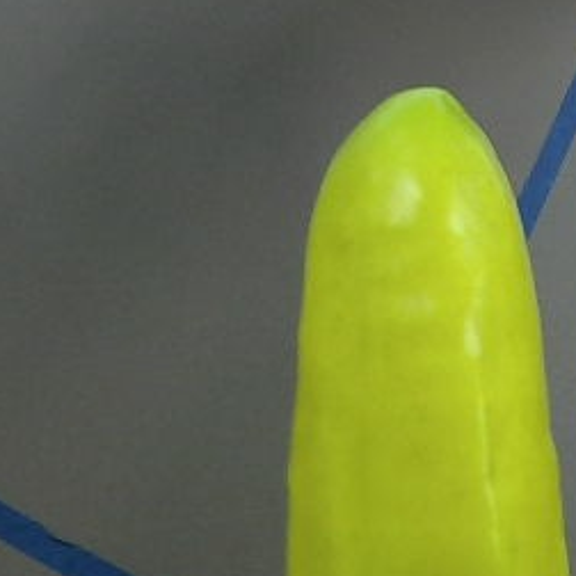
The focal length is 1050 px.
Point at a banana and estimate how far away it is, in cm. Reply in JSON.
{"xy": [428, 549], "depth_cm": 13.6}
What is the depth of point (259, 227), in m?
0.399
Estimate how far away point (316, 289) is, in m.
0.168
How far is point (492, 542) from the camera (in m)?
0.136
